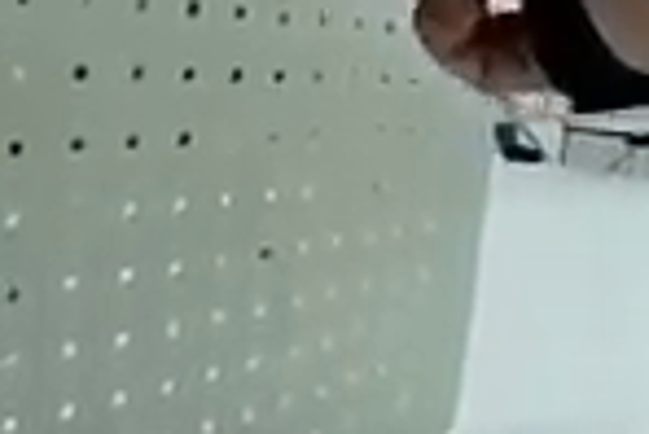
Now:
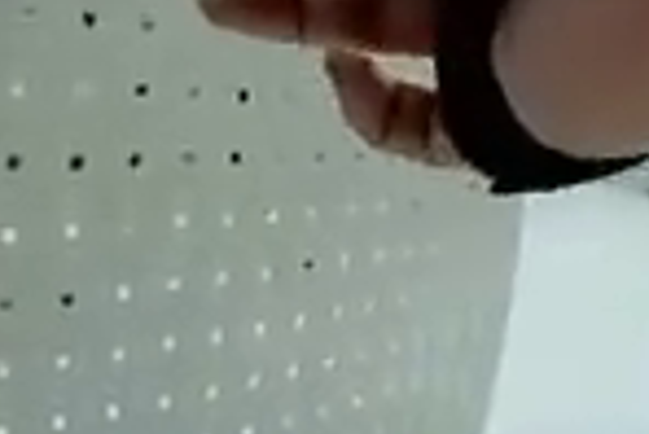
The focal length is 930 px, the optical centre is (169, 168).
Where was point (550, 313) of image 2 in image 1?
[514, 295]
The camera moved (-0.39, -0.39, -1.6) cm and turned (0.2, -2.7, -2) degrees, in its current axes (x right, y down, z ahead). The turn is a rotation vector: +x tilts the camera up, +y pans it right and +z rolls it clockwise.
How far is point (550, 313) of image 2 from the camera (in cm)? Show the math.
Same point in image 1: (514, 295)
Lens distortion: too large to triangulate
Estimated depth ≈ 92.5 cm
